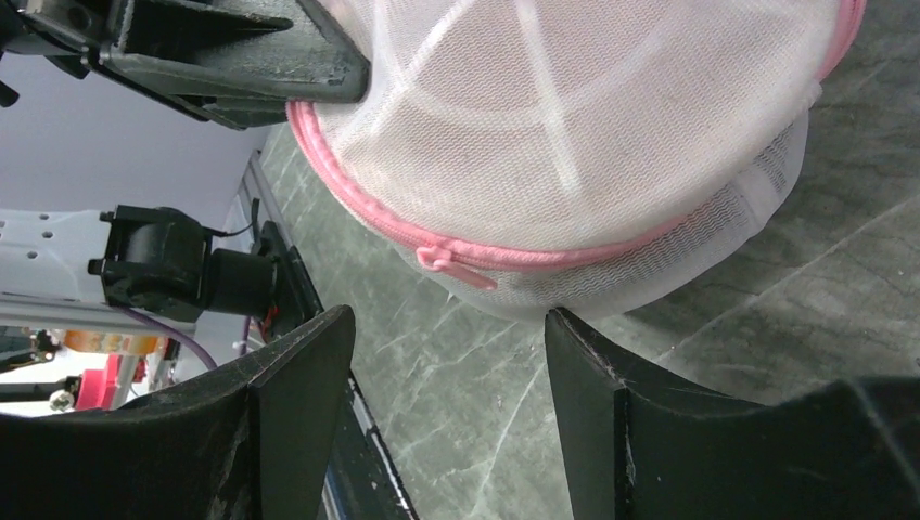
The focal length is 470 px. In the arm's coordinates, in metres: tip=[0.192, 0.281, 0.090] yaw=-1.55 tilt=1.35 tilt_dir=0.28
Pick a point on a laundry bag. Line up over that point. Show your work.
Laundry bag: at (586, 163)
Going straight down, the gripper lands at: (598, 346)
Offset right in the picture ≈ 0.058 m, after correcting for the viewing angle (in raw pixels, the point is left of the landing spot)
Offset up in the picture ≈ 0.027 m
Picture right, in the arm's axes = (cos(yaw), sin(yaw)) = (cos(-1.55), sin(-1.55)) = (0.021, -1.000)
Picture up, in the arm's axes = (-sin(yaw), cos(yaw)) = (1.000, 0.021)
Move = offset right × picture right + offset up × picture up = 0.058 × (0.021, -1.000) + 0.027 × (1.000, 0.021) = (0.028, -0.057) m
Goal = tip + move = (0.192, 0.281) + (0.028, -0.057) = (0.220, 0.224) m
Distance to move = √(0.028² + (-0.057)²) = 0.064 m
Already lined up (within 0.02 m)? 0.064 ≥ 0.02, so no
